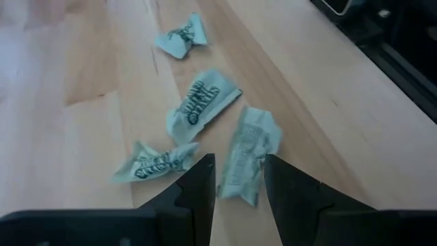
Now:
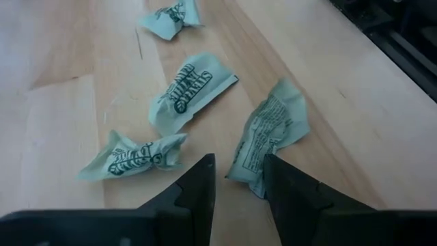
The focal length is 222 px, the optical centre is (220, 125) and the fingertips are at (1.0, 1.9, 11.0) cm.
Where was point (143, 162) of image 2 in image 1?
[163, 167]
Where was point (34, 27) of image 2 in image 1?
[64, 50]
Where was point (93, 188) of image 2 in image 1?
[122, 189]
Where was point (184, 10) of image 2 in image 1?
[193, 31]
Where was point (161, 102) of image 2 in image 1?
[176, 116]
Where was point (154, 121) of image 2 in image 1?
[171, 132]
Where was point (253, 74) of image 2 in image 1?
[255, 87]
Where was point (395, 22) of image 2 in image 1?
[385, 33]
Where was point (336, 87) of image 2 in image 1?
[329, 97]
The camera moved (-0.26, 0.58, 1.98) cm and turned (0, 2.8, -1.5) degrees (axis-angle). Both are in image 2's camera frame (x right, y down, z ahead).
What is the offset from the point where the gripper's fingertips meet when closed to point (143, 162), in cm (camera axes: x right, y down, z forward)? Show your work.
In image 1: (163, 167)
Lens distortion: small
With the camera's turn undone = (163, 167) rotated by (0, -2.8, 1.5) degrees = (150, 166)
Parallax in x = 150 - 143 = 7 px, too small to triangulate
Depth by eye ≈ 10.4 cm
Right of the camera = (x - centre x) * depth / focal length = (143 - 220) * 10.4 / 222 = -3.6 cm
Down from the camera = (y - centre y) * depth / focal length = (162 - 125) * 10.4 / 222 = 1.7 cm
From the fingertips = (right, down, depth) - fingertips = (-3.6, 1.7, 10.4) - (1.0, 1.9, 11.0) = (-4.6, -0.2, -0.6) cm
If I closed now, would that point be between the fingertips? maybe
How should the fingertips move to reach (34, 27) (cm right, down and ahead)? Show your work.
In image 1: (64, 50)
Lens distortion: small
With the camera's turn undone = (64, 50) rotated by (0, -2.8, 1.5) degrees = (49, 43)
Parallax in y = 43 - 27 = 16 px
Pixels from centre = 43 - 125 = -82 px
Depth = (focal length * move down - pixels from centre * move ahead) / parallax = (222 * 0.58 - (-82) * 1.98) / 16 = (128.76 - (-162.36)) / 16 = 291.12 / 16 = 18.2 cm
Right of the camera ≈ -15.5 cm
Down from the camera ≈ -8.1 cm
From the fingertips = (right, down, depth) - fingertips = (-15.5, -8.1, 18.2) - (1.0, 1.9, 11.0) = (-16.5, -10.0, 7.2) cm
If I closed now, would that point be between the fingertips? no
